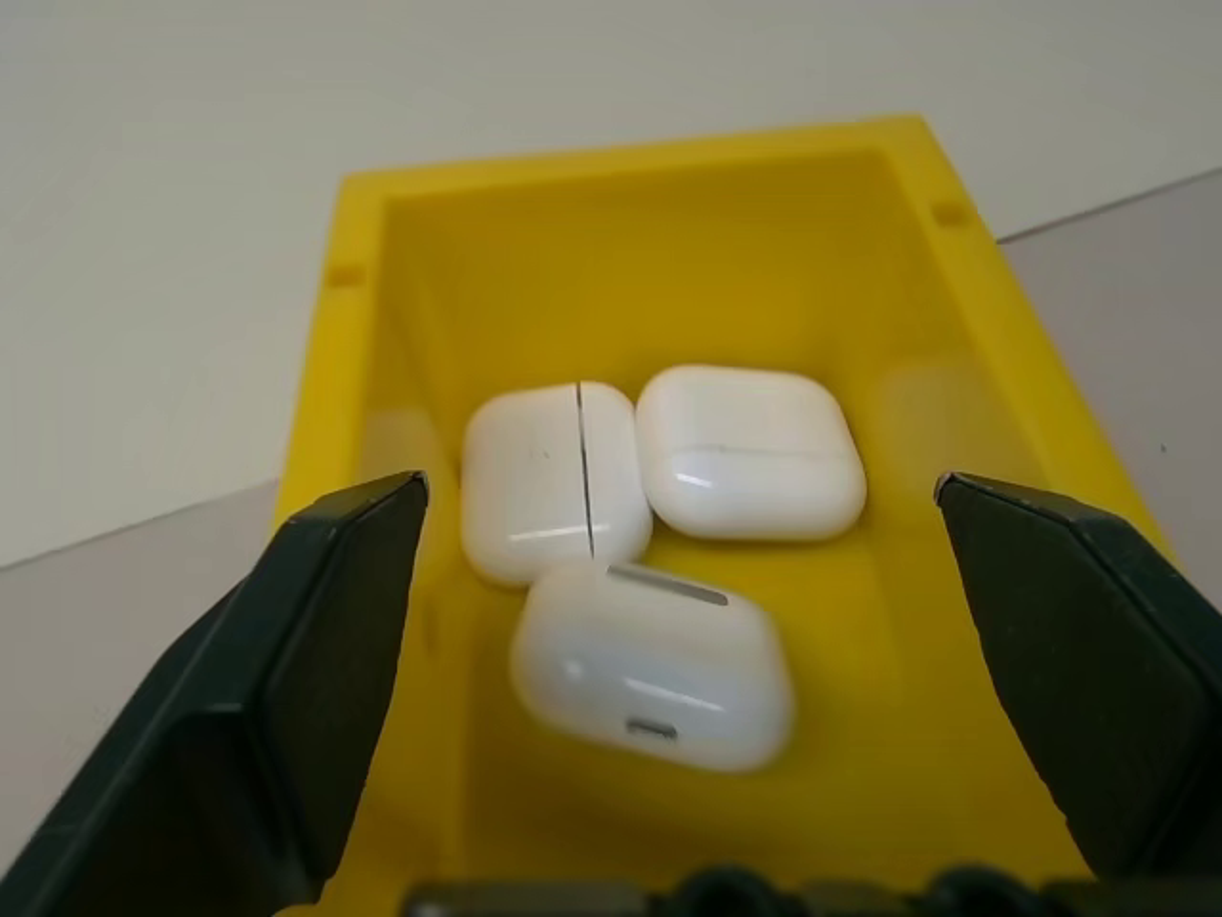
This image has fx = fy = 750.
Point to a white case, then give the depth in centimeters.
<653, 665>, 13.5 centimetres

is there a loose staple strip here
No.

